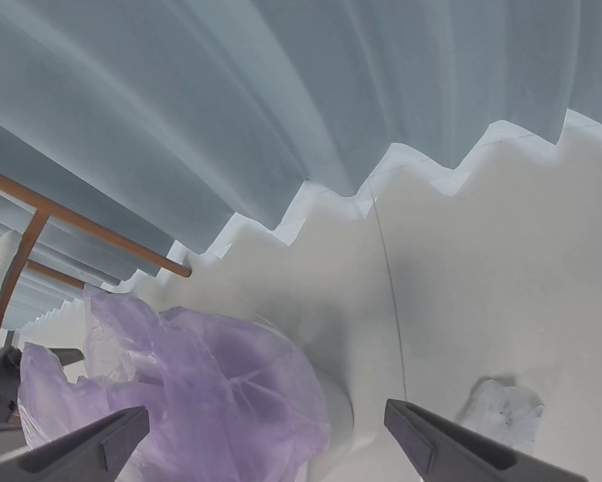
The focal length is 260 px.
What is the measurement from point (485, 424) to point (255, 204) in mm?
477

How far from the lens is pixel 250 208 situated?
47.3cm

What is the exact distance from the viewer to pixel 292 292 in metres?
0.47

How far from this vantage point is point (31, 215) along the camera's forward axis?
35.1 centimetres

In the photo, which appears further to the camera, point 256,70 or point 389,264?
point 389,264

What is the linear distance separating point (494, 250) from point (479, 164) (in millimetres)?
162

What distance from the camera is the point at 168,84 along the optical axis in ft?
0.96

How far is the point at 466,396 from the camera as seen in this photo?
0.904 feet

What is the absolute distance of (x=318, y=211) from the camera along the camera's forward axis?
0.53m

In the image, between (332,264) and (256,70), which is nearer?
(256,70)

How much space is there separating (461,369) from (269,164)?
0.44 m

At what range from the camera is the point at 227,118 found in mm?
370

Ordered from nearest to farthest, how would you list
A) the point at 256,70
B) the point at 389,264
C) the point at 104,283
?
1. the point at 256,70
2. the point at 389,264
3. the point at 104,283

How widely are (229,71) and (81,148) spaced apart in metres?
0.28

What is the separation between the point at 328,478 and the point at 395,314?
27.0cm

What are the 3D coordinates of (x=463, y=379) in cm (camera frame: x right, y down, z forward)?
(22.4, 17.4, 28.7)

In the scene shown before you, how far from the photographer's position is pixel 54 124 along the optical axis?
293 millimetres

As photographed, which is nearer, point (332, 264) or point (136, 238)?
point (332, 264)

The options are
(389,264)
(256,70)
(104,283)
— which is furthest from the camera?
(104,283)

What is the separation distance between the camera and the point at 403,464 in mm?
262

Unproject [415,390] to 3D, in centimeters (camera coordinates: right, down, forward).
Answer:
(16.6, 19.9, 30.9)

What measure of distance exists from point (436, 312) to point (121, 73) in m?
0.52

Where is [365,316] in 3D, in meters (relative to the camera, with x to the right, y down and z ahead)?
(0.103, 0.116, 0.390)
